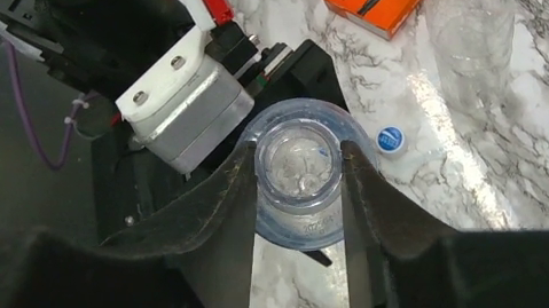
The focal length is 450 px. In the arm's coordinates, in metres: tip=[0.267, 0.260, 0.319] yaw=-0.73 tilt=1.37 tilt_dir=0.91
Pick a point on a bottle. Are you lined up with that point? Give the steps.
Bottle: at (470, 9)
Spot straight below the gripper: (302, 153)
Offset right in the picture ~ 0.071 m
Offset up in the picture ~ 0.137 m
Picture right, in the arm's axes = (cos(yaw), sin(yaw)) = (cos(-0.73), sin(-0.73)) = (0.745, -0.667)
Picture up, in the arm's axes = (-sin(yaw), cos(yaw)) = (0.667, 0.745)
Move = offset right * picture right + offset up * picture up = 0.071 * (0.745, -0.667) + 0.137 * (0.667, 0.745) = (0.144, 0.055) m
New position = tip + move = (0.267, 0.260) + (0.144, 0.055) = (0.411, 0.315) m
Length of the move = sqrt(0.144**2 + 0.055**2) = 0.154 m
Lined up (within 0.02 m)? 0.154 >= 0.02, so no
